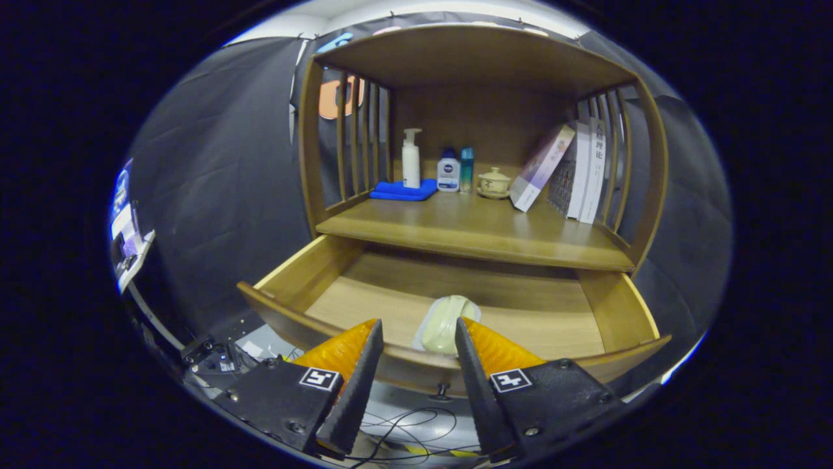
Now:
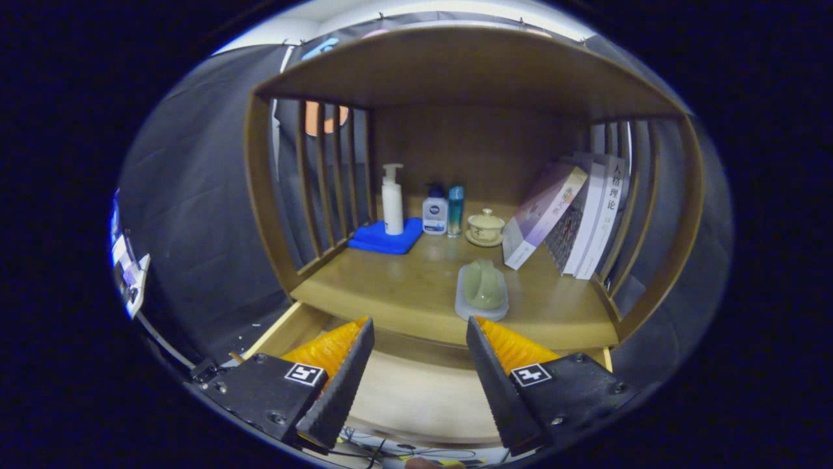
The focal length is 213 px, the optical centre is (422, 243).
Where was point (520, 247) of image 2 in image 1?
[526, 190]
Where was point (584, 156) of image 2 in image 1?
[572, 121]
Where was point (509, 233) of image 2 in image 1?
[516, 187]
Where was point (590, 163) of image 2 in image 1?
[576, 123]
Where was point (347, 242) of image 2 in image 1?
[369, 194]
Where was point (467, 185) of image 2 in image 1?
[476, 148]
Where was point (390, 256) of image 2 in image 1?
[409, 203]
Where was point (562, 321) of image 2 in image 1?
[574, 244]
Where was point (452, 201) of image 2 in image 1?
[464, 161]
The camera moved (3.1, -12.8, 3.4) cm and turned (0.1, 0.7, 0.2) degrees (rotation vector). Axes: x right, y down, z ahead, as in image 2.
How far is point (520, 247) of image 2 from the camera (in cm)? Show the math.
In image 1: (526, 190)
Lens distortion: too large to triangulate
Depth by eye: about 34.8 cm
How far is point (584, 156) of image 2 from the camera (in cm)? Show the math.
In image 1: (572, 121)
Lens distortion: too large to triangulate
Depth by eye: about 26.2 cm
